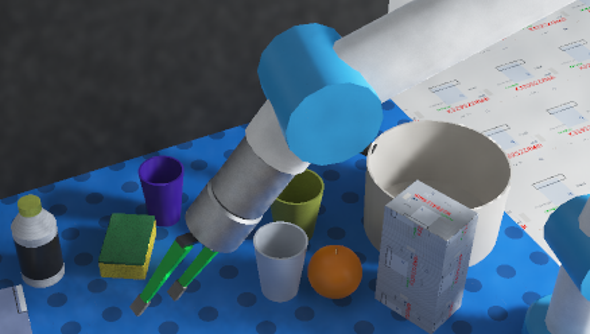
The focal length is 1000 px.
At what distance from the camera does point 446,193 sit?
4.986 ft

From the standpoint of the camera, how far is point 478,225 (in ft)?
4.45

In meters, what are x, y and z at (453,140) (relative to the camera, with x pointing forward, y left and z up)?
(1.486, -0.232, 0.038)

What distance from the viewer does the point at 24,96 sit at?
1.41 metres

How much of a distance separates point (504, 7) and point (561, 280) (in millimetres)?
472

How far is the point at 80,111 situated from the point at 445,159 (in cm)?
54.8

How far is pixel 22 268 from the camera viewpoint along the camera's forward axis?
1.34m

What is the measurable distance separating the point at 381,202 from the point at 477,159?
0.20 meters

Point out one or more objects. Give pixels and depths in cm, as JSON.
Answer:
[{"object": "cup", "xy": [280, 272], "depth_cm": 130.1}, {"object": "sponge", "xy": [127, 247], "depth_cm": 137.4}]

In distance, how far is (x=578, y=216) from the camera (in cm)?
118.3

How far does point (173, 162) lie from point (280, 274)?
253 mm

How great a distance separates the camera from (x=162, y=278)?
98.1 cm

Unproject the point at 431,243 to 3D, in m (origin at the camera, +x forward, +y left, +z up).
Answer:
(1.222, -0.166, -0.093)

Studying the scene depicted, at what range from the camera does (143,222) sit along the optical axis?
141.1cm

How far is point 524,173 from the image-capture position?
2535 millimetres
